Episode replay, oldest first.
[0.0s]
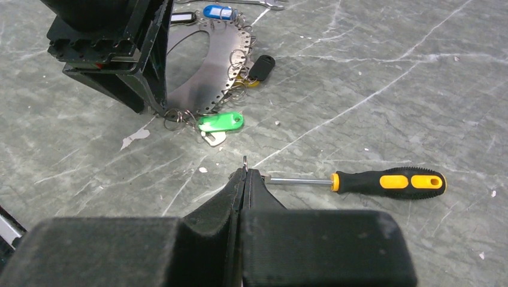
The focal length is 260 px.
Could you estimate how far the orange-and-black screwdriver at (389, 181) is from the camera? 23 cm
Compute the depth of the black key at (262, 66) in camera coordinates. 32 cm
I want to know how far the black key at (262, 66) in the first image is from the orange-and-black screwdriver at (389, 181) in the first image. 19 cm
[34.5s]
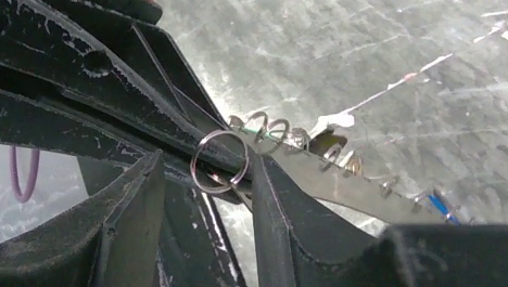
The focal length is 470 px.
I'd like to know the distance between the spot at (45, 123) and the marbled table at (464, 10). 31 cm
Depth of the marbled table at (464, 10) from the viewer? 34 cm
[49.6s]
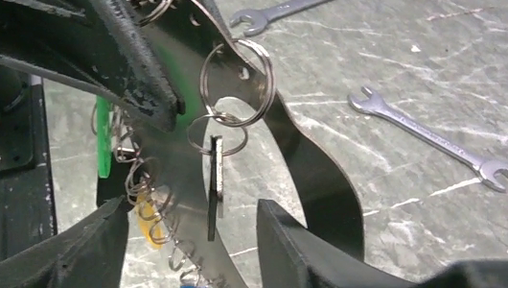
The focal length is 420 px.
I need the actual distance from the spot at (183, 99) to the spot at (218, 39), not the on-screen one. 2 cm
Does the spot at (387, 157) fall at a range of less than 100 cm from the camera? Yep
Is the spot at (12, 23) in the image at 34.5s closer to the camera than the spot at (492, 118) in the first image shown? Yep
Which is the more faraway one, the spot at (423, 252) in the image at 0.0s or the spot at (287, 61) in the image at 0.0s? The spot at (287, 61) in the image at 0.0s
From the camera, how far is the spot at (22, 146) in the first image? 27 cm
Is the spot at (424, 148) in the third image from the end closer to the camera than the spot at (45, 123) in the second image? Nope
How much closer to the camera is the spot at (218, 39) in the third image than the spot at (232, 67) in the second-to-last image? 29 cm
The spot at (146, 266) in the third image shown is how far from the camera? 33 cm
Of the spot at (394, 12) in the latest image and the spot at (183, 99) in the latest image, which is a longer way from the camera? The spot at (394, 12) in the latest image
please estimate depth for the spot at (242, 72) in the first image 32 cm
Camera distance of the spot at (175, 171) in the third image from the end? 26 cm
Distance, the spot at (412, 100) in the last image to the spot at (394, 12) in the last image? 16 cm
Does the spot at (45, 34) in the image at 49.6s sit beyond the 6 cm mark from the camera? Yep
